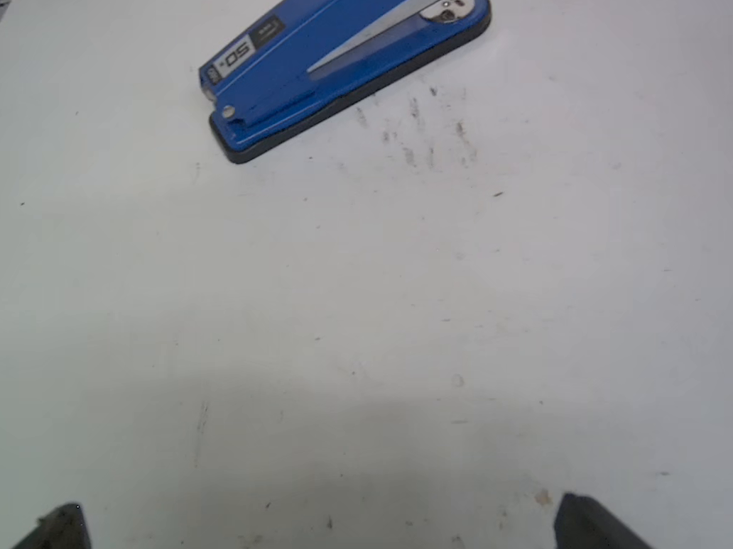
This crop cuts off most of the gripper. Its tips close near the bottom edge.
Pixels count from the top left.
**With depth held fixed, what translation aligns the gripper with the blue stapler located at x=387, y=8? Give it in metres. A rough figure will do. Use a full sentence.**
Move the gripper 0.03 m to the right and 0.08 m up.

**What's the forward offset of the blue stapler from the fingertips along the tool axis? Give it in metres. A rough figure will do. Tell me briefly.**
Roughly 0.17 m.

